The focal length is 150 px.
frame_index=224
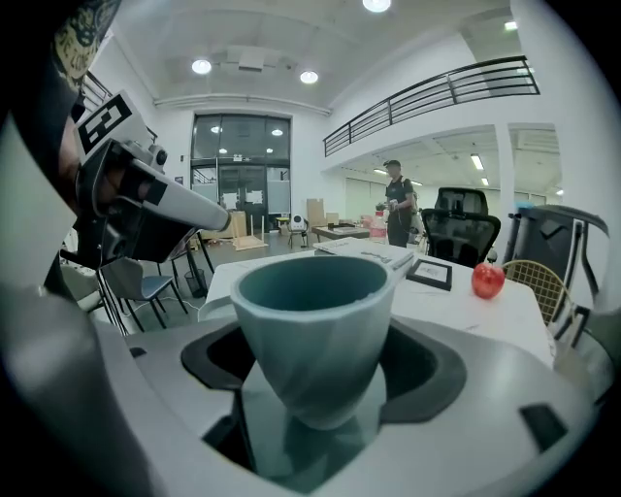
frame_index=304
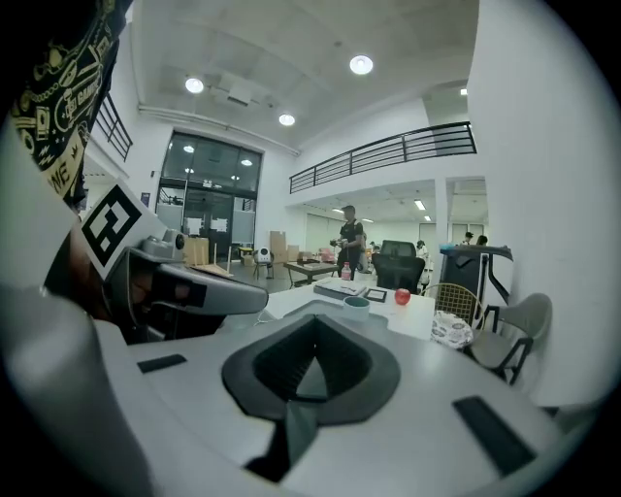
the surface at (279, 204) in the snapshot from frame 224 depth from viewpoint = 5.5 metres
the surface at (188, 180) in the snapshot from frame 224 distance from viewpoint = 3.8 metres
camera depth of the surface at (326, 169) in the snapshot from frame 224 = 5.4 metres
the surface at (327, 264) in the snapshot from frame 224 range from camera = 0.1 metres
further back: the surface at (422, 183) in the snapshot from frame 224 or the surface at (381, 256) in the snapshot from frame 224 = the surface at (422, 183) in the snapshot from frame 224
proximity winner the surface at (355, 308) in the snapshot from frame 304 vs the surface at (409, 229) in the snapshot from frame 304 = the surface at (355, 308) in the snapshot from frame 304
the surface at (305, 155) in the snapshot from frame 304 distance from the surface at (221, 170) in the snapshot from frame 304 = 3.4 metres
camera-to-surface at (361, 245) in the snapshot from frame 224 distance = 0.5 metres
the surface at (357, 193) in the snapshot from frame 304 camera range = 4.0 metres
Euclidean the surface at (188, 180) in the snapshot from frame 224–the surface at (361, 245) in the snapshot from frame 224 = 6.0 metres
